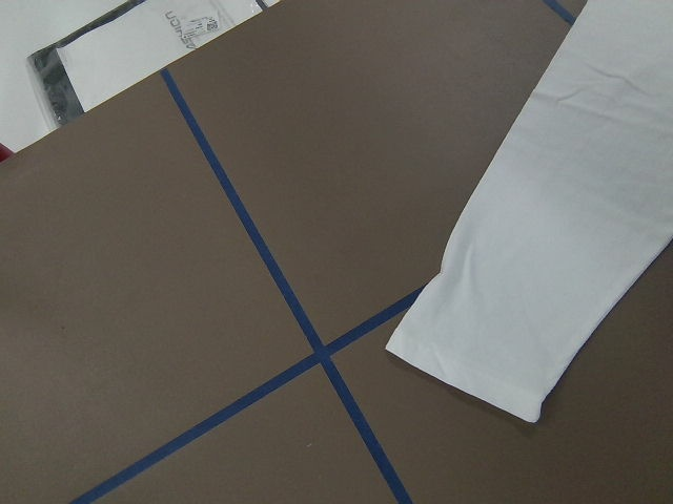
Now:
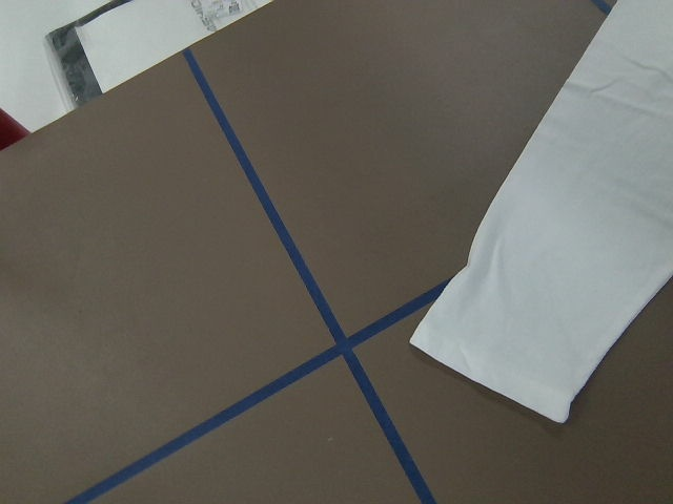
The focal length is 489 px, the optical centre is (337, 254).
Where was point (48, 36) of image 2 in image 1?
[30, 57]
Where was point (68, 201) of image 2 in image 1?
[50, 219]
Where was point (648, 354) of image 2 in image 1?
[616, 353]
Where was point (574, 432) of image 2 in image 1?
[546, 431]
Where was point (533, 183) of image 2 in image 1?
[503, 190]
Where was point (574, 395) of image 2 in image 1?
[545, 395]
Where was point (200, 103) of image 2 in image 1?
[179, 120]
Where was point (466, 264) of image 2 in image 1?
[439, 271]
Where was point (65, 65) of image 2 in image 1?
[47, 86]
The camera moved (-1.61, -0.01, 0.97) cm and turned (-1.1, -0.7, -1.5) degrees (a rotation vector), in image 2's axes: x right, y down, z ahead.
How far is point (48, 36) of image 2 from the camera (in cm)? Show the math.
In image 1: (30, 57)
Lens distortion: small
With the camera's turn undone = (30, 57) rotated by (1.1, 0.7, 1.5) degrees = (41, 40)
Disparity in x = 41 - 48 = -7 px, too small to triangulate
Estimated depth ≈ 77.4 cm
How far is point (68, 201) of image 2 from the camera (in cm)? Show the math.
In image 1: (50, 219)
Lens distortion: small
With the camera's turn undone = (50, 219) rotated by (1.1, 0.7, 1.5) degrees = (59, 202)
Disparity in x = 59 - 68 = -9 px, too small to triangulate
Estimated depth ≈ 51.8 cm
